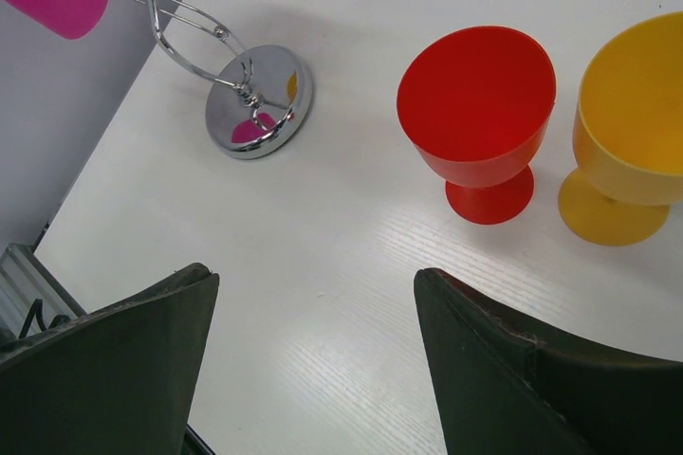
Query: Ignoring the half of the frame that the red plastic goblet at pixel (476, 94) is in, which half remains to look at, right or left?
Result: left
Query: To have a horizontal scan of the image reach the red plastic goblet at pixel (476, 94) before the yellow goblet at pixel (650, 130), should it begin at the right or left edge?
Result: left
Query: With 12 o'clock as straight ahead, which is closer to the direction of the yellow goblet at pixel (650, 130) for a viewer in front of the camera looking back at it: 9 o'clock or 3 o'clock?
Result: 9 o'clock
